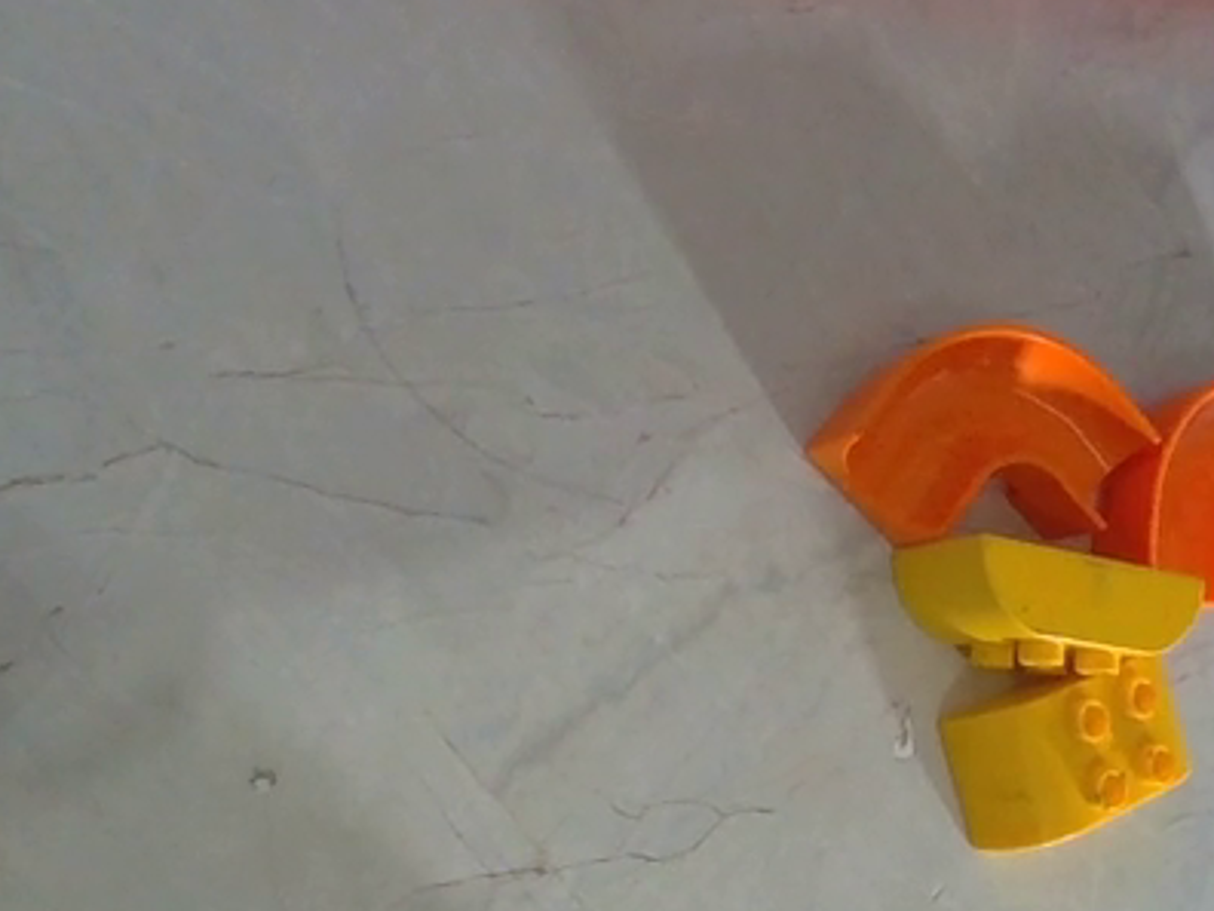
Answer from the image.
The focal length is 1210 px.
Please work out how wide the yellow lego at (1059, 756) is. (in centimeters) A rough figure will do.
Roughly 3 cm.
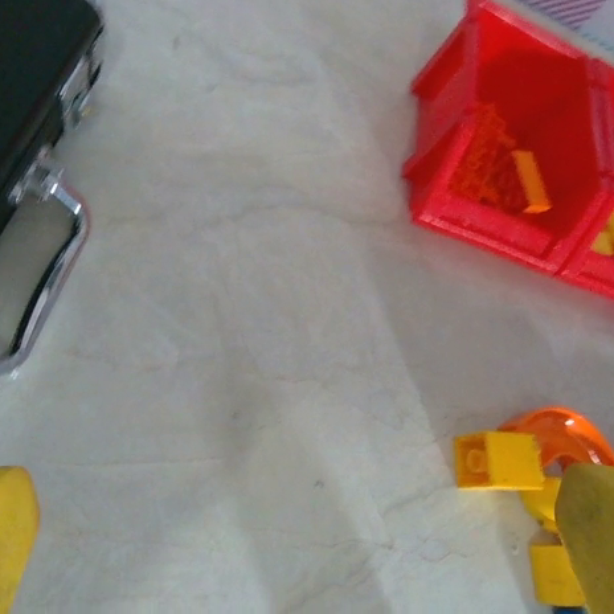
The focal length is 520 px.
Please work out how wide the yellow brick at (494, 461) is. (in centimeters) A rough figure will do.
Roughly 3 cm.
